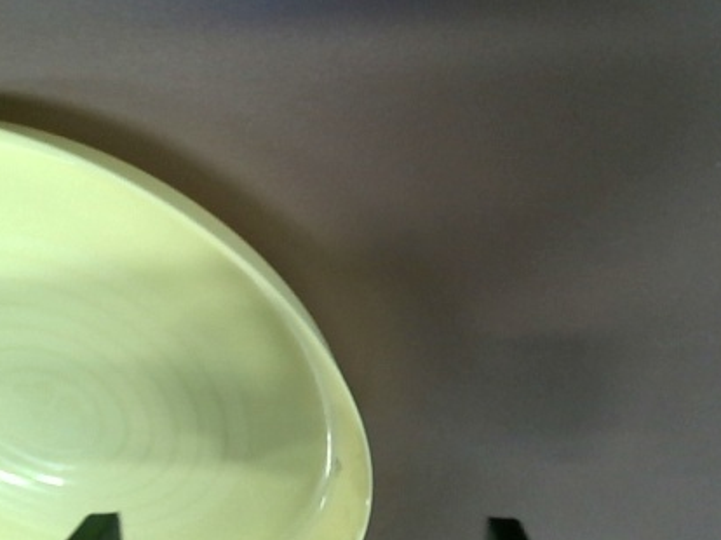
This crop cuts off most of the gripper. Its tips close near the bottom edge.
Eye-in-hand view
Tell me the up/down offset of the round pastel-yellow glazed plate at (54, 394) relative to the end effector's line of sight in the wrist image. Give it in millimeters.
up: 29
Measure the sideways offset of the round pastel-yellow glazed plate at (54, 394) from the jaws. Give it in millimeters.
left: 71
